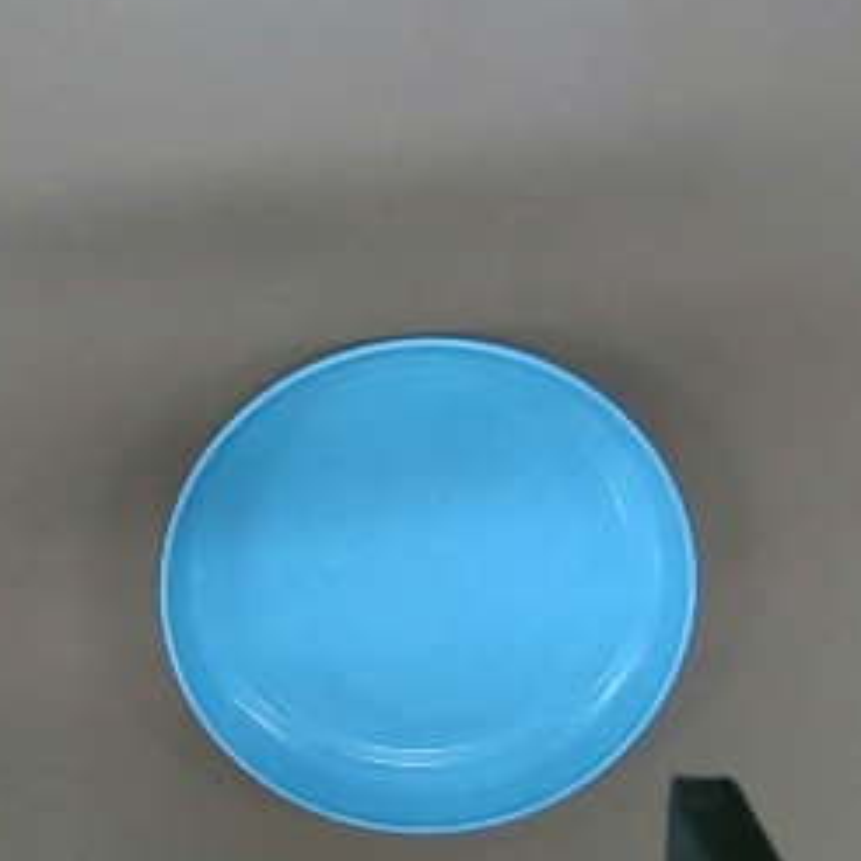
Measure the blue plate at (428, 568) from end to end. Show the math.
True size ≈ 19.7 cm
Endpoints: (162, 586), (694, 586)
Size in the image = 694 − 162 = 532 px
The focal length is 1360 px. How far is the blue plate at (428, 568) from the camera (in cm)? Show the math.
Depth = focal length × true size / size in the image = 1360 × 19.7 / 532 = 50.4 cm
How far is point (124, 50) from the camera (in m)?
0.476
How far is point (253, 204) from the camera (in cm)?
48.9
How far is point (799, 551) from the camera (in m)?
0.524
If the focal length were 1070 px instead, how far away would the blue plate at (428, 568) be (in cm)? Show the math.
Depth = focal length × true size / size in the image = 1070 × 19.7 / 532 = 39.6 cm
